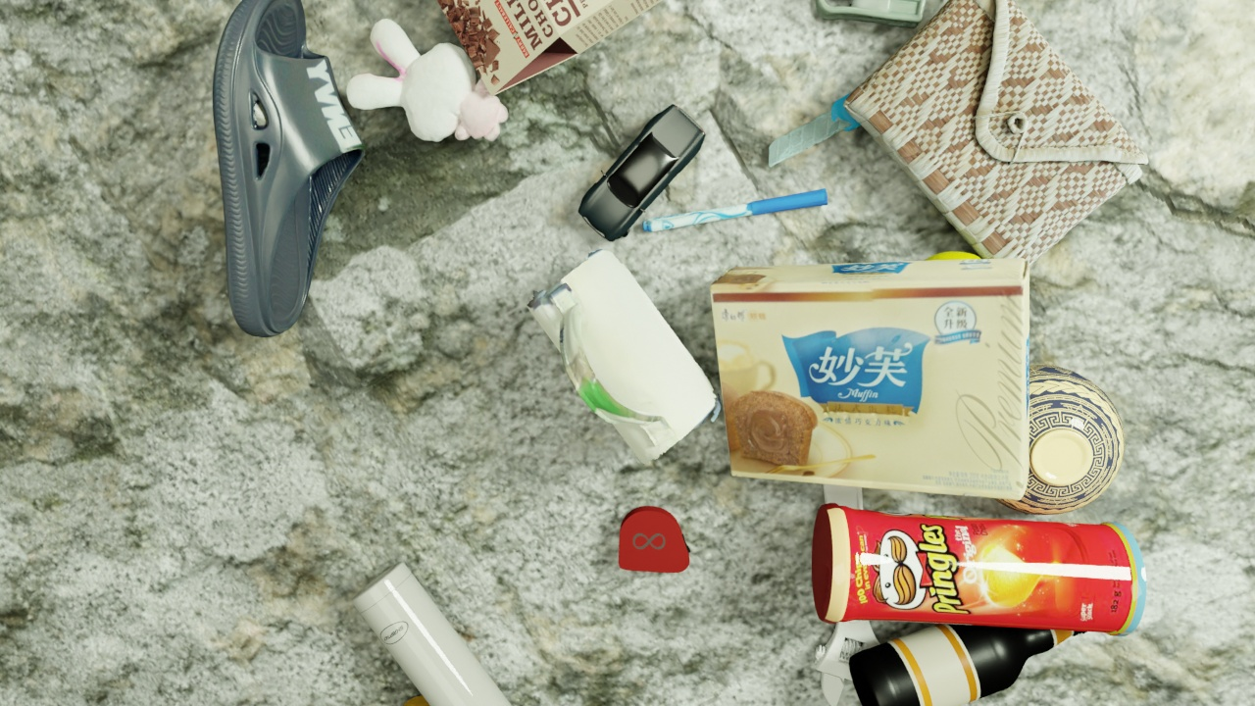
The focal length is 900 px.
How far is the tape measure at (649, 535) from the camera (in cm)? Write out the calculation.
Opposite edges: (618, 549), (689, 550)
Real size parallel to the image plane ≈ 5.8 cm
Apparent size = √((689 − 618)² + (550 − 549)²) = 71 px
Depth = focal length × real size / apparent size = 900 × 5.8 / 71 = 73.5 cm
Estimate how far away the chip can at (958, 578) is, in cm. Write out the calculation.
Opposite edges: (812, 563), (1145, 578)
Real size parallel to the image plane ≈ 24.3 cm
Apparent size = √((1145 − 812)² + (578 − 563)²) = 333 px
Depth = focal length × real size / apparent size = 900 × 24.3 / 333 = 65.7 cm
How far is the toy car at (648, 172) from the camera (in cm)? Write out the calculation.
Opposite edges: (690, 117), (593, 228)
Real size parallel to the image plane ≈ 11.2 cm
Apparent size = √((690 − 593)² + (228 − 117)²) = 147 px
Depth = focal length × real size / apparent size = 900 × 11.2 / 147 = 68.6 cm
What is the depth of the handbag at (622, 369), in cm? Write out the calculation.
Opposite edges: (563, 277), (682, 439)
Real size parallel to the image plane ≈ 14.2 cm
Apparent size = √((682 − 563)² + (439 − 277)²) = 201 px
Depth = focal length × real size / apparent size = 900 × 14.2 / 201 = 63.6 cm
